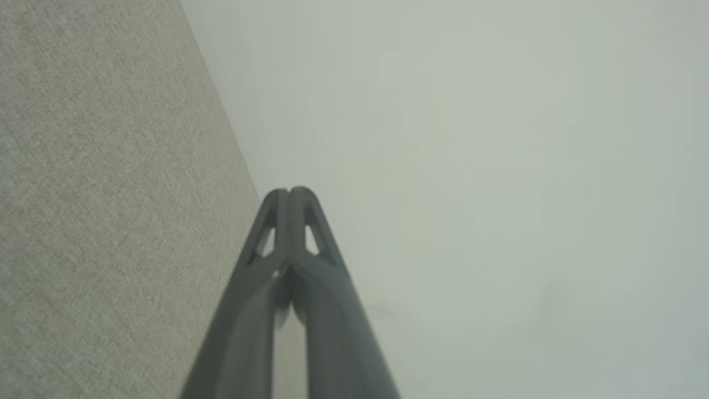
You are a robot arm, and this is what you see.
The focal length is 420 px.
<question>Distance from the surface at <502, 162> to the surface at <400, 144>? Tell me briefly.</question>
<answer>From the surface at <400, 144> to the surface at <502, 162> it is 18.0 cm.</answer>
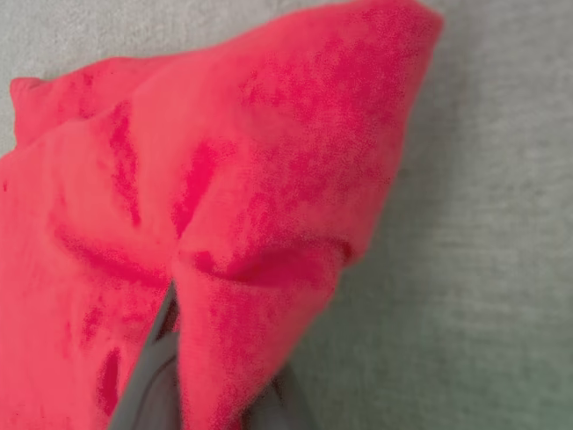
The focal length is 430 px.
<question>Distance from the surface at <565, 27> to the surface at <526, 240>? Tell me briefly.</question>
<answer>From the surface at <526, 240> to the surface at <565, 27> it is 4.0 cm.</answer>
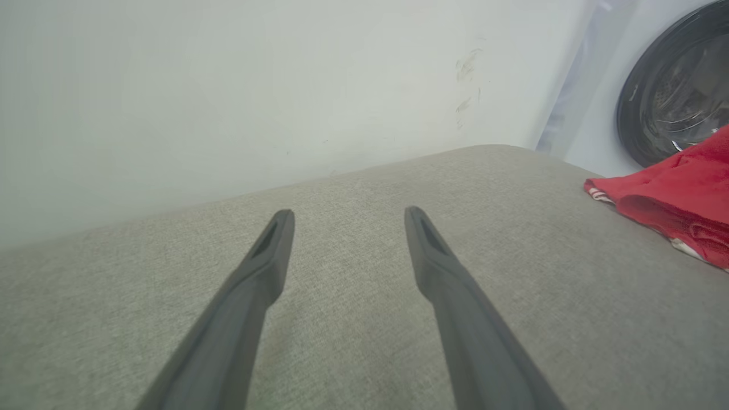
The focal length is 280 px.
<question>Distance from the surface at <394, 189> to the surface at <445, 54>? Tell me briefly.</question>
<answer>From the surface at <445, 54> to the surface at <394, 189> it is 41.0 cm.</answer>
